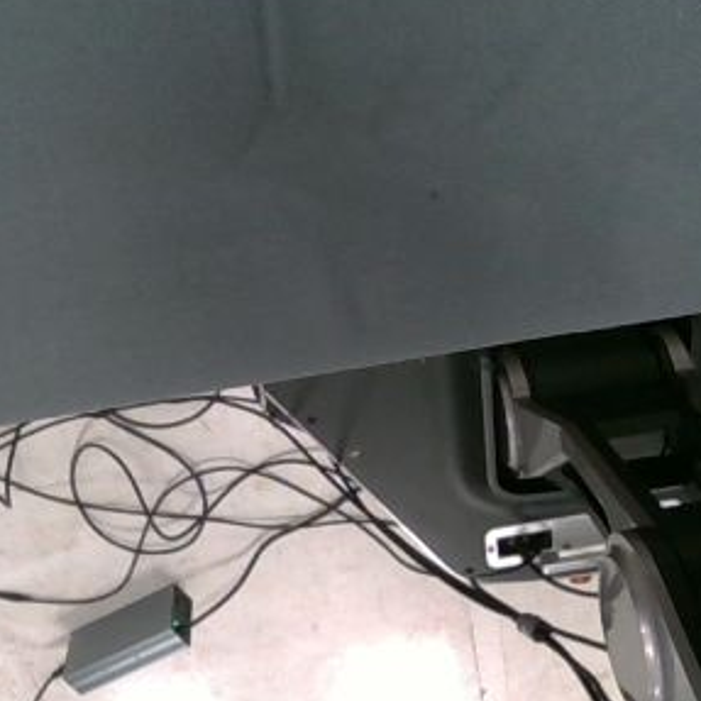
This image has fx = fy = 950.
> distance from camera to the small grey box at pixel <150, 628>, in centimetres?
130.2cm
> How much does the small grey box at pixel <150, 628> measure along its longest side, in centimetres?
19.4cm
